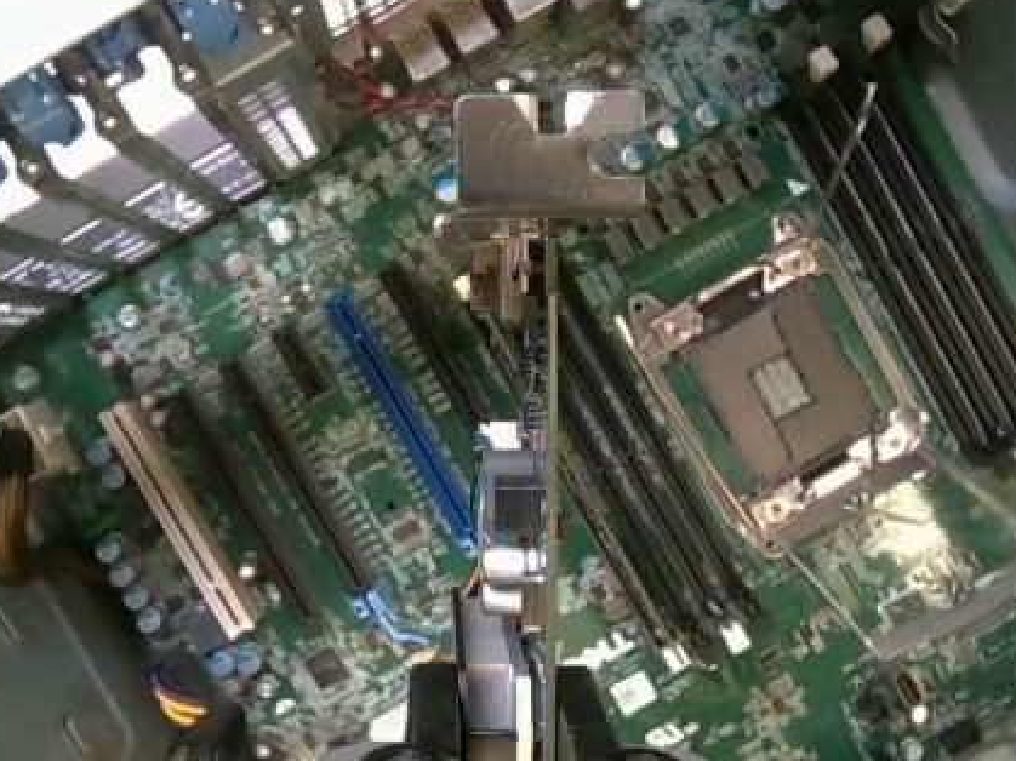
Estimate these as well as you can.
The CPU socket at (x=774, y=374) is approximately 77 mm in width.
